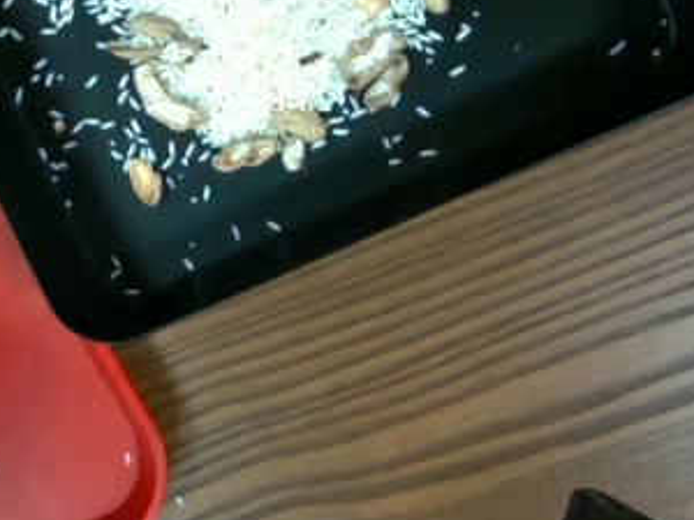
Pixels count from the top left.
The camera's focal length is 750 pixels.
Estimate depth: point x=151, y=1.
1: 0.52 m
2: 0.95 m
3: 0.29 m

3

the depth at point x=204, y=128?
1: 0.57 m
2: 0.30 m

2

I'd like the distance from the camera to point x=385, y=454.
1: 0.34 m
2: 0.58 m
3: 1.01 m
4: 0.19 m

1

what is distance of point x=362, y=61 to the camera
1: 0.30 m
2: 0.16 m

1

